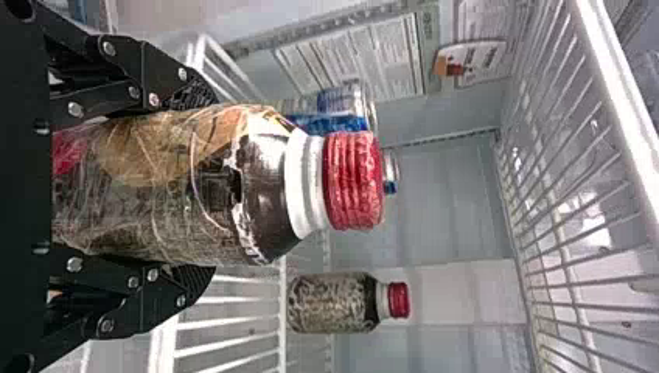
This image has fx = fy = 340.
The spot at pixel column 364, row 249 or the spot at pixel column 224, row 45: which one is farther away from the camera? the spot at pixel column 364, row 249
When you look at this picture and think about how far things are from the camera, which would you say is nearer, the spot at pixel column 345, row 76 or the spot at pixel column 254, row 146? the spot at pixel column 254, row 146
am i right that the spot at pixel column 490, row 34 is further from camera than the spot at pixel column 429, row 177 no
